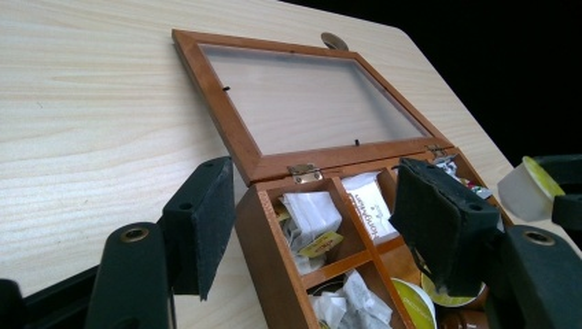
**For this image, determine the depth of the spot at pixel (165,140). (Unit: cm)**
23.5 cm

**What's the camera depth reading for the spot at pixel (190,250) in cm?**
7.1 cm

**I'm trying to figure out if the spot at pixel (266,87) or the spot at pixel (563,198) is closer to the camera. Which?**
the spot at pixel (563,198)

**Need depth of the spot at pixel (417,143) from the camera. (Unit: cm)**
30.6 cm

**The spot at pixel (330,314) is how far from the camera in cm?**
17.3 cm

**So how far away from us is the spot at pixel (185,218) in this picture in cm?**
6.9 cm

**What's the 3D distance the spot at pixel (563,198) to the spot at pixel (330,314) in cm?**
17.3 cm

